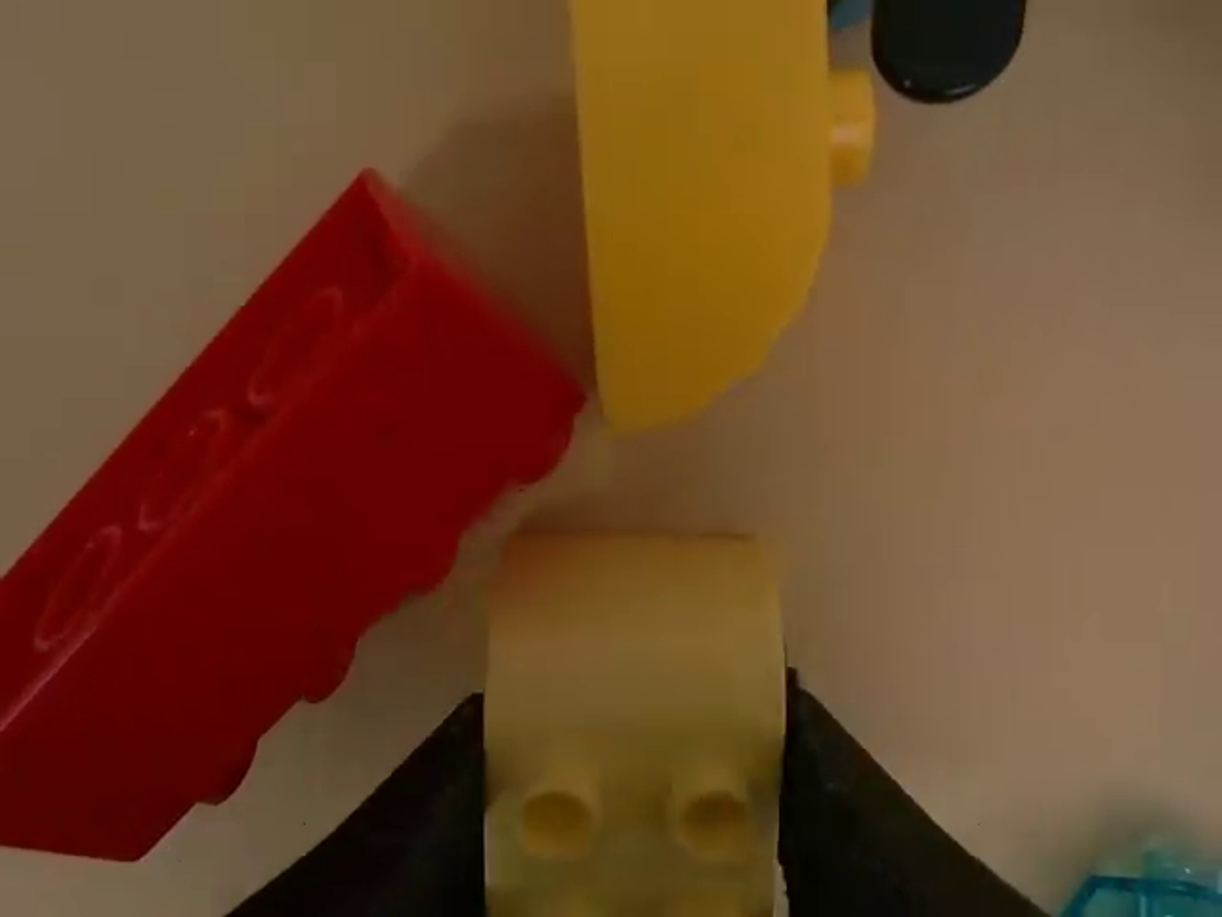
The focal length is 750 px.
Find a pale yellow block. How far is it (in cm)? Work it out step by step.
Pixel: (634, 717)
Endpoints: (485, 725), (783, 725)
Span in pixels = 783 - 485 = 298 px
True span ≈ 3.2 cm
Depth = focal length · true span / span in pixels = 750 · 3.2 / 298 = 8.1 cm
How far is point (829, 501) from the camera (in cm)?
9.6
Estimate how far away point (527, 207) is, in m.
0.090
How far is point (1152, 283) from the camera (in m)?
0.092
